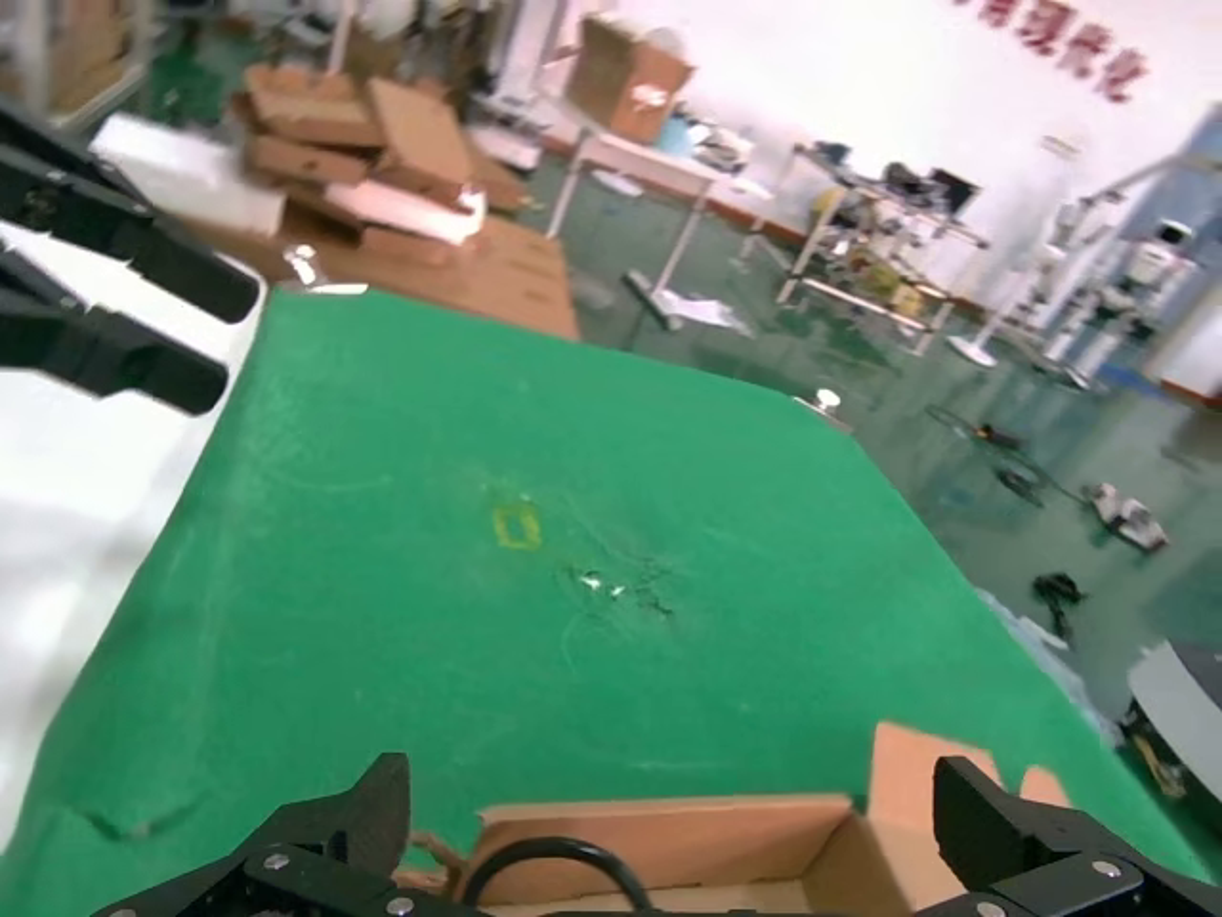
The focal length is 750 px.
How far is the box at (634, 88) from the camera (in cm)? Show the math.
Physical size ≈ 38.7 cm
Edges: (577, 59), (671, 107)
Size in pixels = √((671 - 577)² + (107 - 59)²) = 106 px
Distance = focal length · physical size / size in pixels = 750 · 38.7 / 106 = 273.8 cm
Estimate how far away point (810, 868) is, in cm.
35.2
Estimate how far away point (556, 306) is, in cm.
179.1
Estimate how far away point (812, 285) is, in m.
4.622
